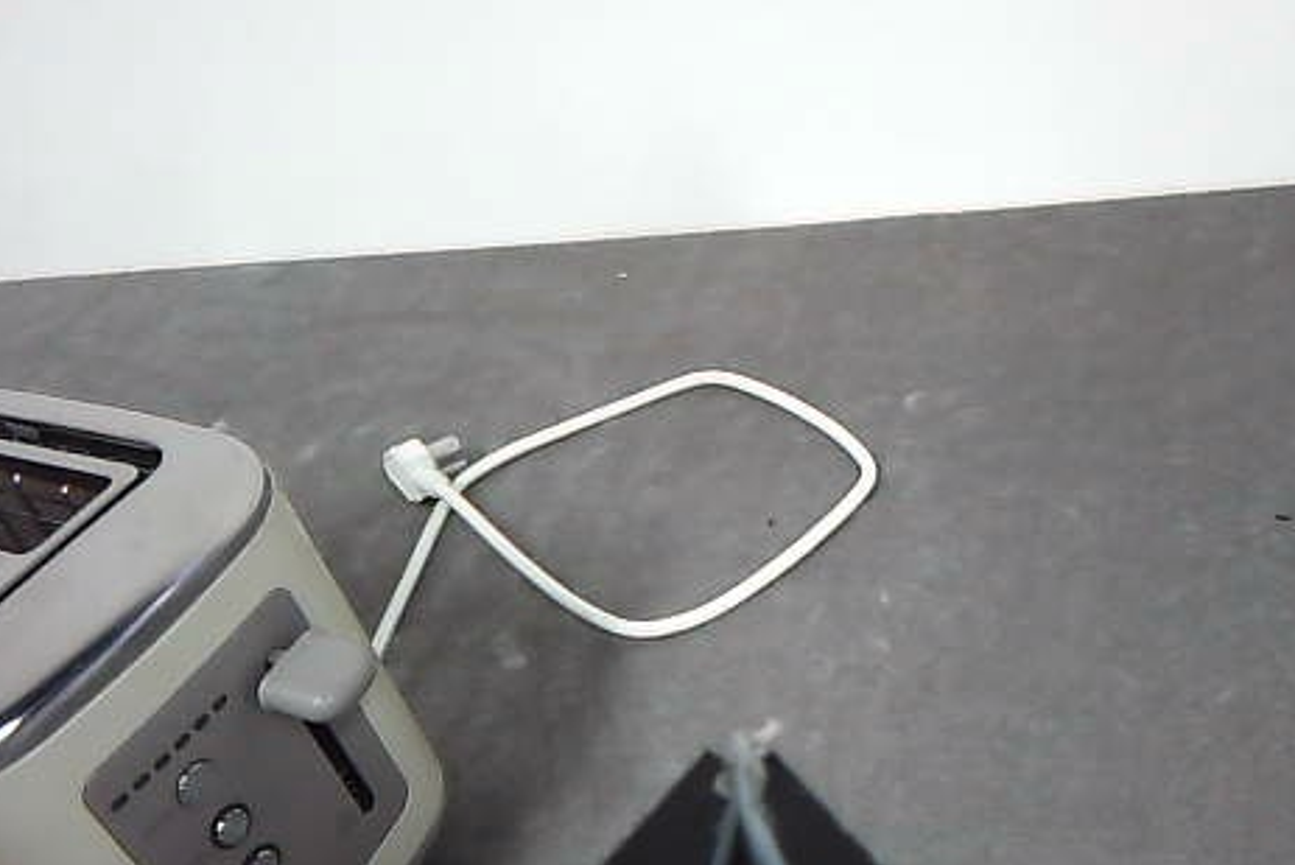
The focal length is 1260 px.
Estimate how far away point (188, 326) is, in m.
0.877
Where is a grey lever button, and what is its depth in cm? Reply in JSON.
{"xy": [320, 676], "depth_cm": 38.2}
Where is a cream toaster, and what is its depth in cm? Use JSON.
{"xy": [93, 706], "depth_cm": 33.9}
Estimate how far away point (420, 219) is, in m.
0.881
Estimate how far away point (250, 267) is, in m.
0.932
